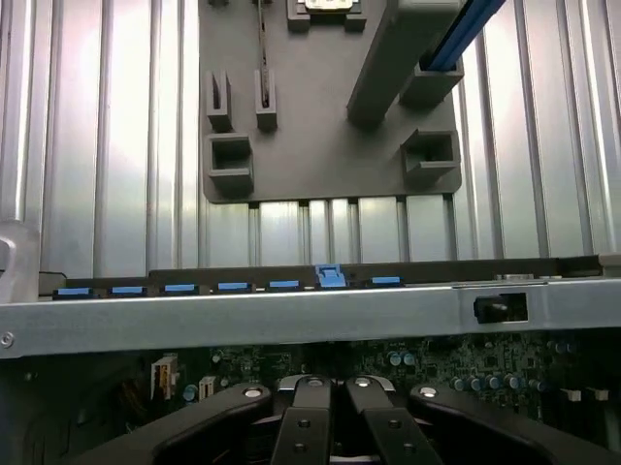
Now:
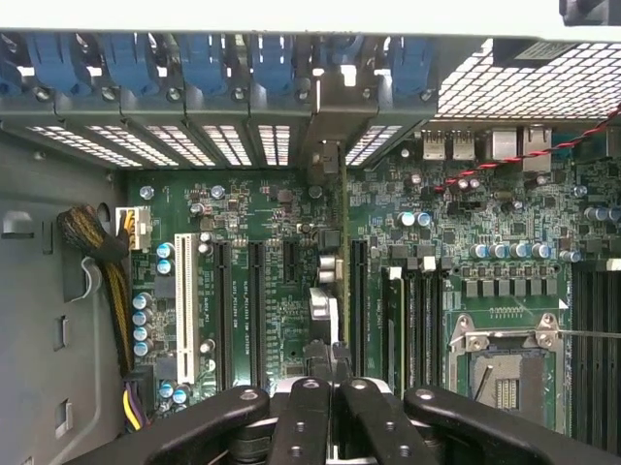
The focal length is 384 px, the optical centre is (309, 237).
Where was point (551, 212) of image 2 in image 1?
[518, 346]
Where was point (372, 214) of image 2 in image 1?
[365, 354]
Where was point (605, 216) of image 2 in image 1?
[564, 350]
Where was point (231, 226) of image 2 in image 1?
[245, 368]
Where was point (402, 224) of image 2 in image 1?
[390, 363]
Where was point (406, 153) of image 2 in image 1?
hidden
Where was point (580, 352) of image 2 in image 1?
out of view
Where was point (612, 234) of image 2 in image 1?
[573, 364]
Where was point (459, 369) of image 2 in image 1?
out of view
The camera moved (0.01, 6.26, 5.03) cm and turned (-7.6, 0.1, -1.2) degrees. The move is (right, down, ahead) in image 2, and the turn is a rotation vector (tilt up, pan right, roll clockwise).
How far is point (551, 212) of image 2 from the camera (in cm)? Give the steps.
Same point in image 1: (518, 346)
Lens distortion: small
Corrected for the turn = (518, 346) rotated by (7.6, -0.1, 1.2) degrees = (509, 297)
Shift in y = 297 - 212 = 85 px
Pixels from centre = 297 - 237 = 60 px
Depth = (focal length × move down - pixels from centre × move ahead) / shift = (384 × 6.26 - 60 × 5.03) / 85 = (2403.84 - 301.8) / 85 = 2102.04 / 85 = 24.7 cm
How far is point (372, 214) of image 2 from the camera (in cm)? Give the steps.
Same point in image 1: (365, 354)
Lens distortion: small
Corrected for the turn = (365, 354) rotated by (7.6, -0.1, 1.2) degrees = (361, 301)
Shift in y = 301 - 214 = 87 px
Pixels from centre = 301 - 237 = 64 px
Depth = (focal length × move down - pixels from centre × move ahead) / shift = (384 × 6.26 - 64 × 5.03) / 87 = (2403.84 - 321.92) / 87 = 2081.92 / 87 = 23.9 cm
